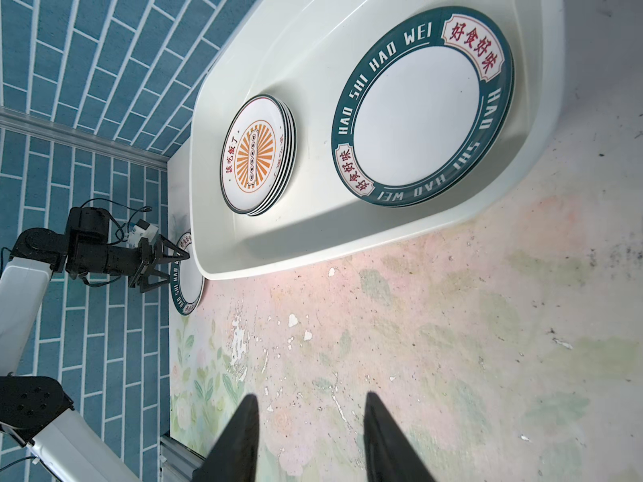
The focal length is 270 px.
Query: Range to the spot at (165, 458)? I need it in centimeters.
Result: 64.0 cm
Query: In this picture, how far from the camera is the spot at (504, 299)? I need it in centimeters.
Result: 24.2 cm
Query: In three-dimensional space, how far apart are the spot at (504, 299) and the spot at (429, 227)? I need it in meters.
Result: 0.108 m
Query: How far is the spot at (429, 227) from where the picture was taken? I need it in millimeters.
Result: 198 mm
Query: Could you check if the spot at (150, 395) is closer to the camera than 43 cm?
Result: no
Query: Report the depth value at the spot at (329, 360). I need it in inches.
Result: 13.8 in
